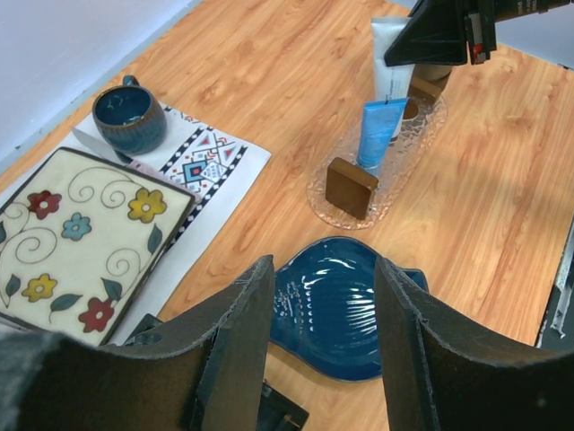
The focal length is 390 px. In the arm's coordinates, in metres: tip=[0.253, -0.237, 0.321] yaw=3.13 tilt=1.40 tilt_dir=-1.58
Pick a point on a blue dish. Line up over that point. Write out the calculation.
Blue dish: at (324, 312)
Where the gripper would land: (326, 370)
Gap right in the picture: about -0.003 m
Gap up in the picture: about 0.063 m
Picture right, in the arm's axes = (cos(yaw), sin(yaw)) = (cos(3.13), sin(3.13)) = (-1.000, 0.012)
Picture up, in the arm's axes = (-sin(yaw), cos(yaw)) = (-0.012, -1.000)
Move = gap right * picture right + gap up * picture up = -0.003 * (-1.000, 0.012) + 0.063 * (-0.012, -1.000) = (0.002, -0.063) m
New position = tip + move = (0.253, -0.237) + (0.002, -0.063) = (0.255, -0.300) m
Length of the move = sqrt(0.002^2 + (-0.063)^2) = 0.063 m
Lined up already (within 0.02 m)? 0.063 >= 0.02, so no
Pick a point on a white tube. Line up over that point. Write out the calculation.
White tube: at (390, 76)
Where the gripper would land: (326, 370)
Gap right in the picture: about 0.066 m
Gap up in the picture: about 0.266 m
Picture right, in the arm's axes = (cos(yaw), sin(yaw)) = (cos(3.13), sin(3.13)) = (-1.000, 0.012)
Picture up, in the arm's axes = (-sin(yaw), cos(yaw)) = (-0.012, -1.000)
Move = gap right * picture right + gap up * picture up = 0.066 * (-1.000, 0.012) + 0.266 * (-0.012, -1.000) = (-0.069, -0.265) m
New position = tip + move = (0.253, -0.237) + (-0.069, -0.265) = (0.184, -0.502) m
Length of the move = sqrt((-0.069)^2 + (-0.265)^2) = 0.274 m
Lined up already (within 0.02 m)? 0.274 >= 0.02, so no
